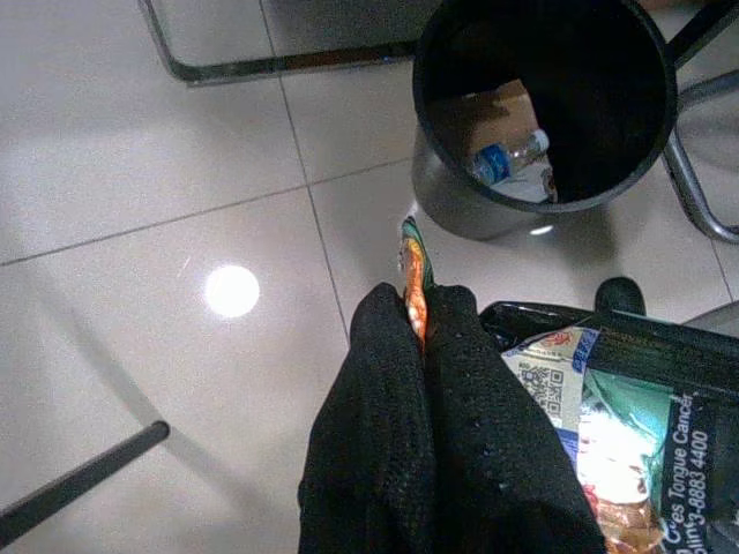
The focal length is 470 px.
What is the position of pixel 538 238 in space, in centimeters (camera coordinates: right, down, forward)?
(23.5, -5.4, 66.6)

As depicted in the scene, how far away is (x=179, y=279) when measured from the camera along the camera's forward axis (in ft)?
2.131

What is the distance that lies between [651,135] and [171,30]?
0.646m

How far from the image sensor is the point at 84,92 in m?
0.668

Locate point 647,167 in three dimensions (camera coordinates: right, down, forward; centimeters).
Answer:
(26.4, -10.5, 44.9)

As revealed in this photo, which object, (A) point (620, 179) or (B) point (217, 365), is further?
(B) point (217, 365)

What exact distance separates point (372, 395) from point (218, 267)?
628 mm

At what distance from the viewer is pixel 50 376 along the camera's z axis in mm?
634

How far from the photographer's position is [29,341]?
2.095ft

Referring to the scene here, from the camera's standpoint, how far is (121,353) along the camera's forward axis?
0.638m

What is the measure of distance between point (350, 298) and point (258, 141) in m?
0.260

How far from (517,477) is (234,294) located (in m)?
0.631

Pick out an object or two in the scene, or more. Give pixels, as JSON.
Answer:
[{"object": "bin", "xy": [461, 212]}]

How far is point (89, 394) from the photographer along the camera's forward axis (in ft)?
2.077

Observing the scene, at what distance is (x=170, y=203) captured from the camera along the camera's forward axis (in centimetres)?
65.8

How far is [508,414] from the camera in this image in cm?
6.1

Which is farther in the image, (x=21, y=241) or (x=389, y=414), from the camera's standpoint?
(x=21, y=241)
